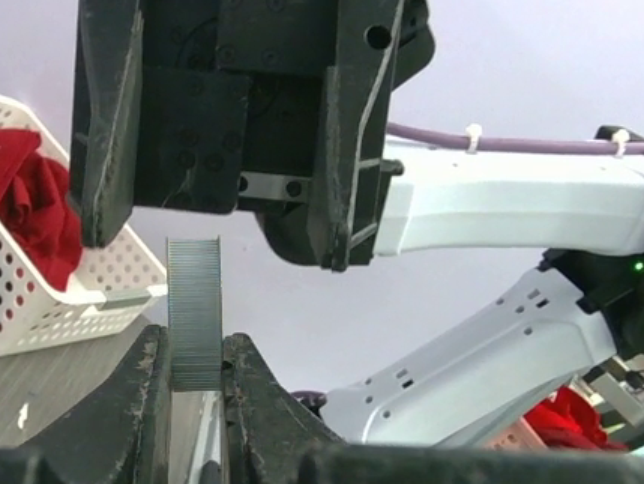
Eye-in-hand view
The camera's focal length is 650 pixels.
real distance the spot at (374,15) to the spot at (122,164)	9 cm
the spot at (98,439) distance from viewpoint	8 cm
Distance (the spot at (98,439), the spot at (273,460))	2 cm
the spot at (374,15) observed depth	20 cm
